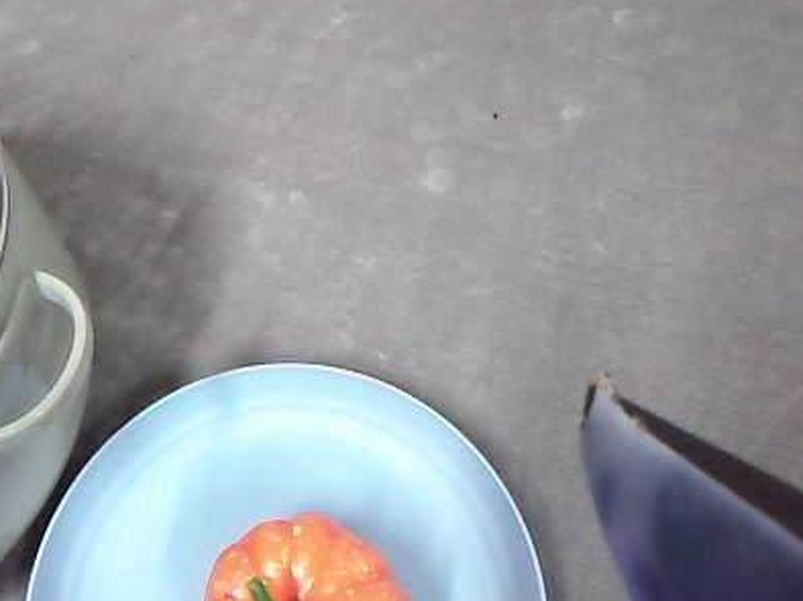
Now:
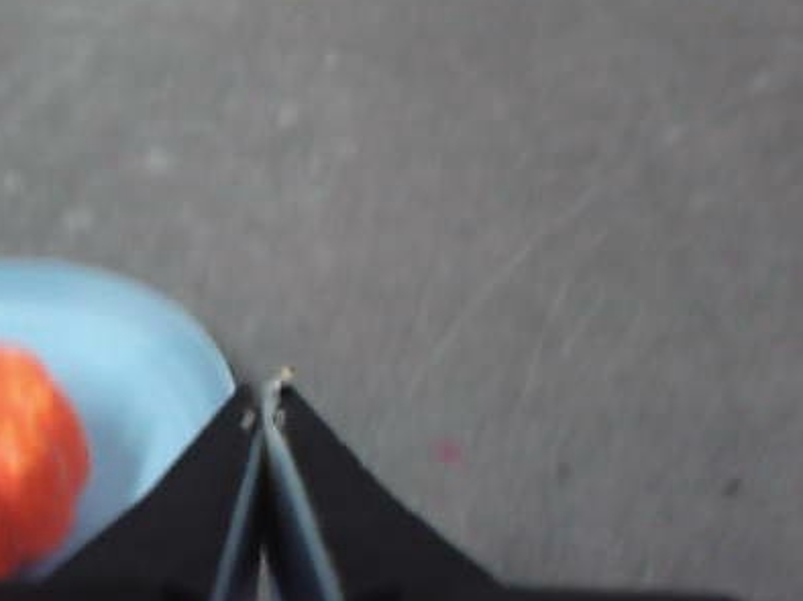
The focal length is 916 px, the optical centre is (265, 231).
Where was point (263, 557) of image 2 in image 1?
on the gripper
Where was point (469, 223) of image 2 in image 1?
[767, 314]
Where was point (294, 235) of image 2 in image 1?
[580, 311]
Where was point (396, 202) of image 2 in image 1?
[689, 272]
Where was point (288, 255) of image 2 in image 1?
[574, 341]
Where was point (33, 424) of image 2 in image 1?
out of view
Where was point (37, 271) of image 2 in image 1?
[346, 375]
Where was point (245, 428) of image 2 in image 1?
on the gripper
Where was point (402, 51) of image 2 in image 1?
[706, 11]
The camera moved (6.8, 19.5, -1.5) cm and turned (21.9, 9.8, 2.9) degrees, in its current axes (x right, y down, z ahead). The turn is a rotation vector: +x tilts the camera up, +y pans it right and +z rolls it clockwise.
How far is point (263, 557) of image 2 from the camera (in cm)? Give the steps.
Match in image 1: it moves with the camera, so can't triangulate
Depth ≈ 11.6 cm
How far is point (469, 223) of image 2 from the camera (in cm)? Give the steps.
Match in image 1: (767, 314)
Lens distortion: small
Corrected for the turn = (767, 314) rotated by (-21.9, -9.8, -2.9) degrees = (631, 653)
Shift in y = 653 − 223 = 430 px
Pixels from centre = 653 − 231 = 422 px
Depth = (focal length × move down − pixels from centre × move ahead) ÷ shift = (916 × 19.5 − 422 × (-1.5)) ÷ 430 = (17862 − (-633)) ÷ 430 = 18495 ÷ 430 = 43.0 cm
